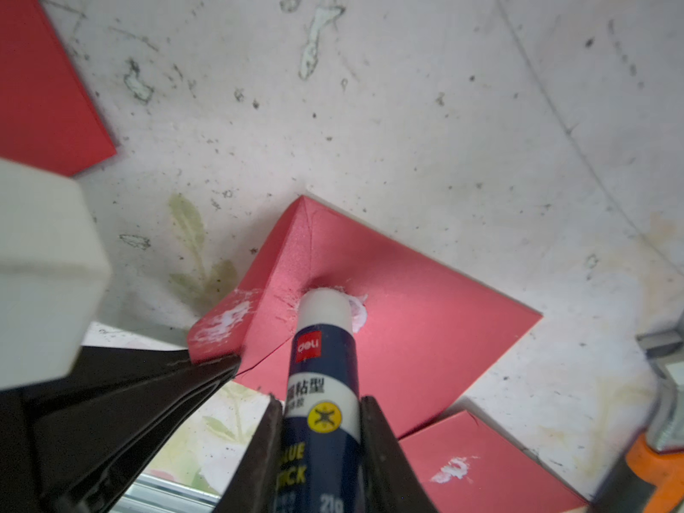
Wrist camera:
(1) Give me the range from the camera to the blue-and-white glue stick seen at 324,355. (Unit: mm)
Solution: 97 mm
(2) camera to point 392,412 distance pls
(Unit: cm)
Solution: 16.2 cm
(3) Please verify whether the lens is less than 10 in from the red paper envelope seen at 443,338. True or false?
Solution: True
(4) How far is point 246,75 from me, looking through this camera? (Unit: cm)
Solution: 9.5 cm
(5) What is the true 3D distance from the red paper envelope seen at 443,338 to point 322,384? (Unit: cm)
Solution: 7.1 cm
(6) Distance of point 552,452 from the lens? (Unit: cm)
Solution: 16.7 cm
